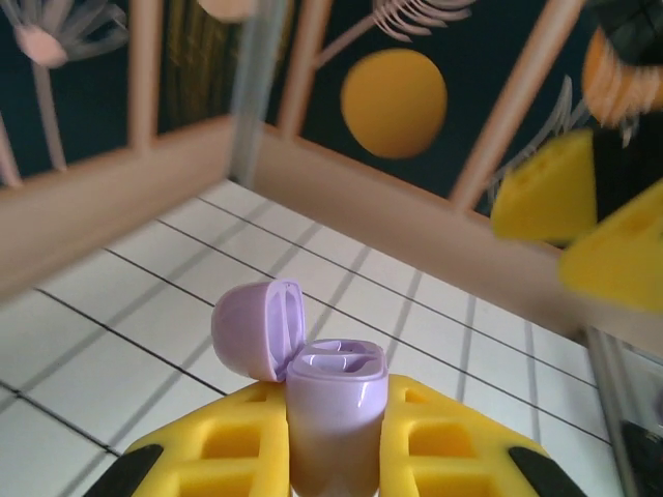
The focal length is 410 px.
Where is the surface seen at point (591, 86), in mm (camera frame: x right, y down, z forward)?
(374, -235, 579)

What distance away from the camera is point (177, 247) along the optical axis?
0.591m

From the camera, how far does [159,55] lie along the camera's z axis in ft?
1.738

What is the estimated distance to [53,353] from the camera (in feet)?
1.341

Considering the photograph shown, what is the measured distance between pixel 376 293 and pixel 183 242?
0.984ft

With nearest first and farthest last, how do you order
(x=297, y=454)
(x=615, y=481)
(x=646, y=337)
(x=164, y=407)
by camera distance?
(x=297, y=454) < (x=164, y=407) < (x=615, y=481) < (x=646, y=337)

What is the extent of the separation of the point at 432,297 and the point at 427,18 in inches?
17.01

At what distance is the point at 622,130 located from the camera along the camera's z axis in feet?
0.636

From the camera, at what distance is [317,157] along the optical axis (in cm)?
78.2

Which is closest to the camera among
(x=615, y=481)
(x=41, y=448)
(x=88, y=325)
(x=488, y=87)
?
(x=41, y=448)

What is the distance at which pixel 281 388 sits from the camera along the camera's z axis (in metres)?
0.081

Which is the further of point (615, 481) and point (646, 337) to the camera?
point (646, 337)

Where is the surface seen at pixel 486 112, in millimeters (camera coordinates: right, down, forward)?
(248, -219, 645)

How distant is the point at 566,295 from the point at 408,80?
468mm

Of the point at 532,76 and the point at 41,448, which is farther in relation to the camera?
the point at 532,76

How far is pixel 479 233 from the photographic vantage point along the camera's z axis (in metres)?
0.735

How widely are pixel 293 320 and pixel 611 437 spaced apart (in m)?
0.617

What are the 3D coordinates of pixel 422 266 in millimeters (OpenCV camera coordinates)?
(181, 31, 800)

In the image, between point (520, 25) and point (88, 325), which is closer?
point (88, 325)

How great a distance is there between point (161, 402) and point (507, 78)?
633 mm

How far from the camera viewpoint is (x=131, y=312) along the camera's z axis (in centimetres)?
47.7

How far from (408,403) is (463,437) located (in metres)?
0.012

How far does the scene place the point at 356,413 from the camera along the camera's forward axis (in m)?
0.071
